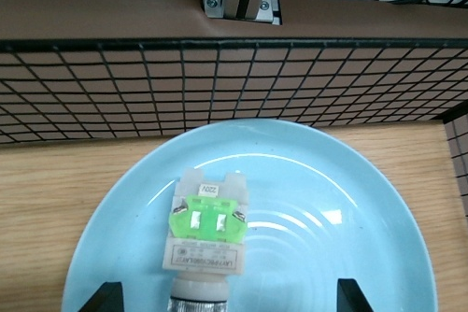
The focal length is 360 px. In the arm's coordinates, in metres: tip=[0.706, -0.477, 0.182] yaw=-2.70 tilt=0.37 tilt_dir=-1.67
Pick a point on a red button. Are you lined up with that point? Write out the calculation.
Red button: pixel (203, 251)
Where the gripper would land: (230, 286)
Gap right in the picture ≈ -0.013 m
Gap up in the picture ≈ 0.016 m
Picture right, in the arm's axes = (cos(yaw), sin(yaw)) = (cos(-2.70), sin(-2.70)) = (-0.904, -0.427)
Picture up, in the arm's axes = (-sin(yaw), cos(yaw)) = (0.427, -0.904)
Move = gap right * picture right + gap up * picture up = -0.013 * (-0.904, -0.427) + 0.016 * (0.427, -0.904) = (0.019, -0.009) m
Goal = tip + move = (0.706, -0.477) + (0.019, -0.009) = (0.725, -0.486) m
Length of the move = sqrt(0.019^2 + (-0.009)^2) = 0.021 m
Lined up (within 0.02 m)? 0.021 >= 0.02, so no
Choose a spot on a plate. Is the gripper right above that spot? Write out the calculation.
Plate: pixel (336, 222)
Where the gripper would land: (230, 286)
Gap right in the picture ≈ 0.064 m
Gap up in the picture ≈ 0.030 m
Picture right, in the arm's axes = (cos(yaw), sin(yaw)) = (cos(-2.70), sin(-2.70)) = (-0.904, -0.427)
Picture up, in the arm's axes = (-sin(yaw), cos(yaw)) = (0.427, -0.904)
Move = gap right * picture right + gap up * picture up = 0.064 * (-0.904, -0.427) + 0.030 * (0.427, -0.904) = (-0.045, -0.054) m
Goal = tip + move = (0.706, -0.477) + (-0.045, -0.054) = (0.661, -0.531) m
Length of the move = sqrt((-0.045)^2 + (-0.054)^2) = 0.070 m
Lined up (within 0.02 m)? 0.070 >= 0.02, so no
